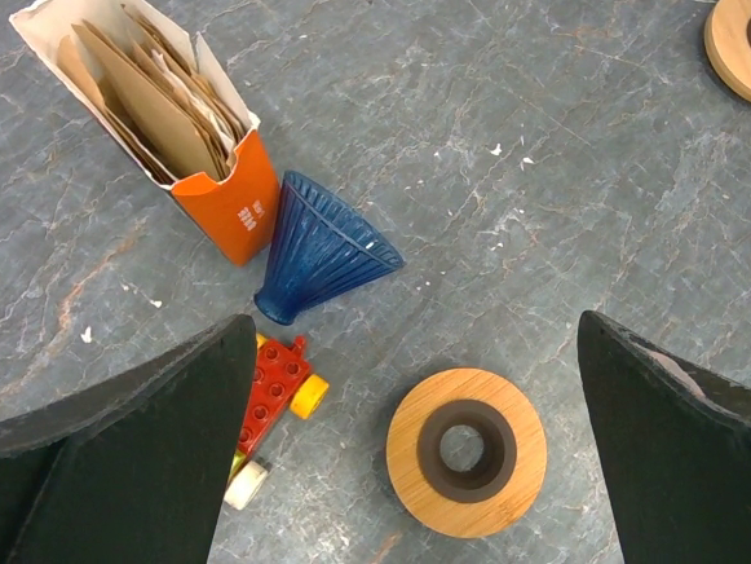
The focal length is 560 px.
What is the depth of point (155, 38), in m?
0.304
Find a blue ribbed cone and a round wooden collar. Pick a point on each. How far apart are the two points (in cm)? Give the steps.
Blue ribbed cone: at (330, 254), depth ≈ 32.9 cm
Round wooden collar: at (471, 502), depth ≈ 33.5 cm
Gap in the image plane ≈ 17.1 cm
Depth gap = 33.5 − 32.9 = 0.6 cm
Total distance = √(gap in the image plane² + depth gap²) = √(17.1² + 0.6²) = 17.1 cm
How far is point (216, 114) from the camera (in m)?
0.292
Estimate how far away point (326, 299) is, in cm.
36.4
